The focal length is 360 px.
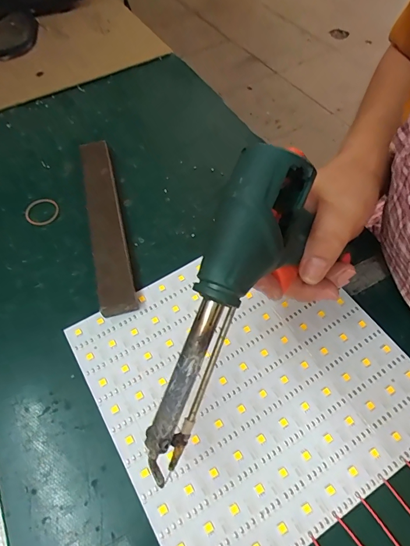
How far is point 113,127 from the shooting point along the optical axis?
0.427 meters

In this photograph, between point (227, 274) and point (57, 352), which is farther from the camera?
point (57, 352)

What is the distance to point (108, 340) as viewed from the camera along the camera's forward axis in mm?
293

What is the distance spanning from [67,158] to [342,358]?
0.345m

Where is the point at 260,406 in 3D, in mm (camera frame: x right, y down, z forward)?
(40, 97, 264)

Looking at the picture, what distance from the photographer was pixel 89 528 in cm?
22.8

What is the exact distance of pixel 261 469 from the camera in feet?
0.798

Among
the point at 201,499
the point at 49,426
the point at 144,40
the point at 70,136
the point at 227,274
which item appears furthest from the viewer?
the point at 144,40

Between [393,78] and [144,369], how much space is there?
33.0 cm

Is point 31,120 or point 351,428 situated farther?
point 31,120

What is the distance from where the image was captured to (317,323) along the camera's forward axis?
29.3 cm

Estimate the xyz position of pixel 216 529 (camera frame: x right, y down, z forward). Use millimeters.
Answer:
(7, 159, 226)

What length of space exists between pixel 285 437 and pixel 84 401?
0.147 meters

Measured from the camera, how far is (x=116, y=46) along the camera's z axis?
82.0 cm

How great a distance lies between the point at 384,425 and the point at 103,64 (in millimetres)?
859

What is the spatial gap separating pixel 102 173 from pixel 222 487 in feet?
0.993

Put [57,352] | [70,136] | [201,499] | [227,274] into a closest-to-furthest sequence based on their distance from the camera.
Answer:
[227,274]
[201,499]
[57,352]
[70,136]

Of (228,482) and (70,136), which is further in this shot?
(70,136)

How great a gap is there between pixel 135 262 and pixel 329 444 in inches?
8.36

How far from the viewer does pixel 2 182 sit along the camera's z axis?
387mm

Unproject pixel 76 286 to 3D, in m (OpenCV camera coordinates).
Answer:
(-0.114, 0.012, 0.324)

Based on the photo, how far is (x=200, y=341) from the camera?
188mm

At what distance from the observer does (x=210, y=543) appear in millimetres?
222
